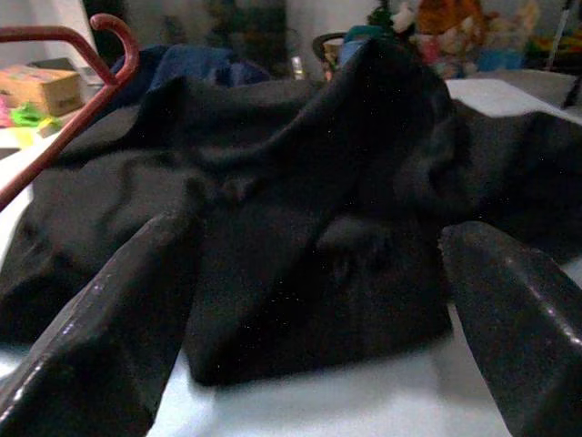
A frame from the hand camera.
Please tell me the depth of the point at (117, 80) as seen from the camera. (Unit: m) Around 0.217 meters.
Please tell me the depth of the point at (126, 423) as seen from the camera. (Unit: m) Around 0.064 meters.
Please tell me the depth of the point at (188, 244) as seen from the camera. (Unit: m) Around 0.085 meters.
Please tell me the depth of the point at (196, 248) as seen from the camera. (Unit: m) Around 0.091 meters.
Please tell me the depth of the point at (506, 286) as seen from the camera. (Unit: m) Around 0.071 meters.
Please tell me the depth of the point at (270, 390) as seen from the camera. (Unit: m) Around 0.171 meters.
